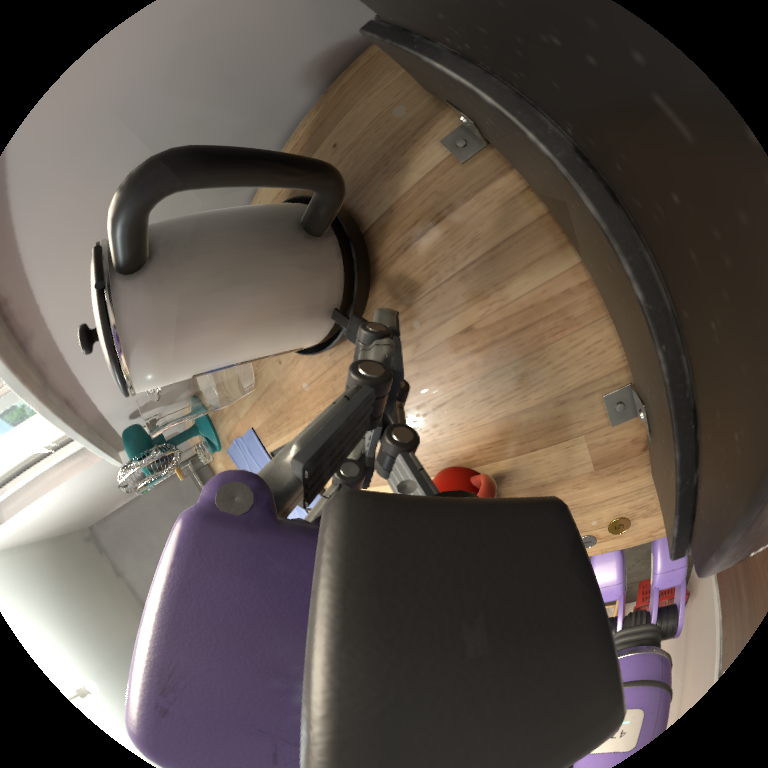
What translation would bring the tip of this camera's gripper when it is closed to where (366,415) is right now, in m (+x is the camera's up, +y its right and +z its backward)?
(-0.013, -0.001, 0.074)

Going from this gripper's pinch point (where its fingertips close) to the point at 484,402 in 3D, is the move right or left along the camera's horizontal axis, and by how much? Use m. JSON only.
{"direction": "right", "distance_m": 0.092}

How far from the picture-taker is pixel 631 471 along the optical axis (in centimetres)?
15.9

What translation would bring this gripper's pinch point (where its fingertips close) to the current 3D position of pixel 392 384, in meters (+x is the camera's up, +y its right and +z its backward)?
(-0.003, 0.007, 0.059)

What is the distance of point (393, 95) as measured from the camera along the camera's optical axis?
145 mm

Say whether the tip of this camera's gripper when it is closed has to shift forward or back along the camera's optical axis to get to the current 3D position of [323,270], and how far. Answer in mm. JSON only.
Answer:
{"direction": "forward", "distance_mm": 43}

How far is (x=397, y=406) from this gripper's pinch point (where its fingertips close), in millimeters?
33

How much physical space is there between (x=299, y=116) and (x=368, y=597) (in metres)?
0.387

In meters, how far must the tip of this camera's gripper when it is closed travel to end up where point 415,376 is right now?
0.107

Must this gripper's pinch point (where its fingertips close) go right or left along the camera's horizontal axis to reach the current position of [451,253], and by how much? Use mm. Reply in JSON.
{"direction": "right", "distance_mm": 57}

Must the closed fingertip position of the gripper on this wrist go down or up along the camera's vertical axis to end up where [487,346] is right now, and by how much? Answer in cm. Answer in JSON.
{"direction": "up", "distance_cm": 2.7}

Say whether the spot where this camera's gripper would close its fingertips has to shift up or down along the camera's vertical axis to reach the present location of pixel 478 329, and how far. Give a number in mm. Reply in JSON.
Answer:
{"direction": "up", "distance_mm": 40}

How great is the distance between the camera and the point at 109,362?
3.88 inches

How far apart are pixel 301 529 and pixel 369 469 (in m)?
0.085

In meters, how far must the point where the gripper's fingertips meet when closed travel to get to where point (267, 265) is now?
0.109

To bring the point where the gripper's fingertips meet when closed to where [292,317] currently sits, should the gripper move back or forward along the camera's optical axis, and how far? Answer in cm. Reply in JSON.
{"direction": "forward", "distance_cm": 4.1}

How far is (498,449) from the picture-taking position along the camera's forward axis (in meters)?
0.233

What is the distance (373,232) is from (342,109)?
157mm

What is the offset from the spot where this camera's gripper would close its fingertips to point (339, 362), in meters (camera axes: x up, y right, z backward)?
(0.021, -0.047, -0.151)

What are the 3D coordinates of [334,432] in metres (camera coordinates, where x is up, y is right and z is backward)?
(-0.012, -0.012, -0.063)
